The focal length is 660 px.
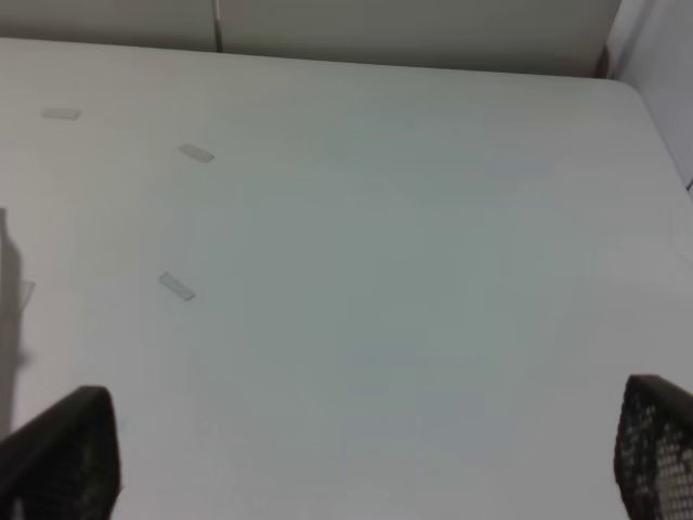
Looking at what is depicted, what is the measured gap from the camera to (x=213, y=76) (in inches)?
25.84

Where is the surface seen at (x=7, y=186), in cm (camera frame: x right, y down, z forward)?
(-26.6, -5.8, 51.9)

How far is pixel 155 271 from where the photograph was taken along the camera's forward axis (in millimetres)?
471

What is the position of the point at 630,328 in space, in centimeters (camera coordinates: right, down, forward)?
(19.9, 4.8, 46.9)

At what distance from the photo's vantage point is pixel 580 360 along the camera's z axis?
1.459 ft

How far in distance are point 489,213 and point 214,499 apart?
1.036 ft

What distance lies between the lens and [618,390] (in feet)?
1.407

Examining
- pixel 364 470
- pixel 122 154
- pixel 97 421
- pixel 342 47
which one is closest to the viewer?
pixel 97 421

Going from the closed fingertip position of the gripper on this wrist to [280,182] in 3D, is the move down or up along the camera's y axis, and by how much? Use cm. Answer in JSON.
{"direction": "up", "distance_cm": 9.6}

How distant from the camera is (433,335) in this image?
1.478 feet

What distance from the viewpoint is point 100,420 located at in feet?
0.398

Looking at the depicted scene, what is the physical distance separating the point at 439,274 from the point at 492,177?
136mm

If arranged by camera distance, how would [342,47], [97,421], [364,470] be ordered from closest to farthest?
1. [97,421]
2. [364,470]
3. [342,47]

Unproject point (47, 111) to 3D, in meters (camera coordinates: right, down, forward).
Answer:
(-0.268, -0.133, 0.592)

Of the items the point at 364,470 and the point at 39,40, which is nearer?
the point at 364,470

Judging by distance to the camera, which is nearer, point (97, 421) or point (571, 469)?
point (97, 421)

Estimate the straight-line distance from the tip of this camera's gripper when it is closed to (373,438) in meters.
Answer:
0.282

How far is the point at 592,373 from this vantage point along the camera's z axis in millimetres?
438

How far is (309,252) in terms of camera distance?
49.8 cm

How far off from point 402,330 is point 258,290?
10.5 cm

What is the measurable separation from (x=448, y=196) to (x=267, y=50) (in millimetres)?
299

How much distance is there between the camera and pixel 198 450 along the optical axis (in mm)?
378

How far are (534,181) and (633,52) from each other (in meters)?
0.256

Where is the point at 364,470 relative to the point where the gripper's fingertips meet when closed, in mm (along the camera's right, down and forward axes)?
(6, 89, 257)

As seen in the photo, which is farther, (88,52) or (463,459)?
(88,52)

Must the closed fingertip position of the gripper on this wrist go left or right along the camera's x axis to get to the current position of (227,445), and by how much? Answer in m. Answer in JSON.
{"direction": "left", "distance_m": 0.072}

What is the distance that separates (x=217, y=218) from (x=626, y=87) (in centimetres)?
46.8
